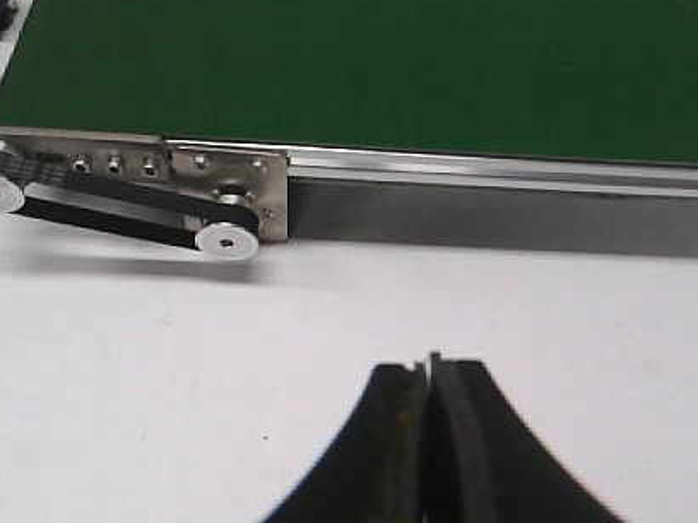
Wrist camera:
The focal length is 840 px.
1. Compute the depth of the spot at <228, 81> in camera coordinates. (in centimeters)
38.8 cm.
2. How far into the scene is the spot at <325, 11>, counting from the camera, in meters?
0.416 m.
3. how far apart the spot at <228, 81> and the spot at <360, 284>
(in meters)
0.114 m.
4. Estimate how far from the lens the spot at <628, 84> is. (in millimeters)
392 mm.
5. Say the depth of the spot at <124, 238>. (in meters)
0.422 m.
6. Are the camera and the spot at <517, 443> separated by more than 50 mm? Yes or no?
Yes.
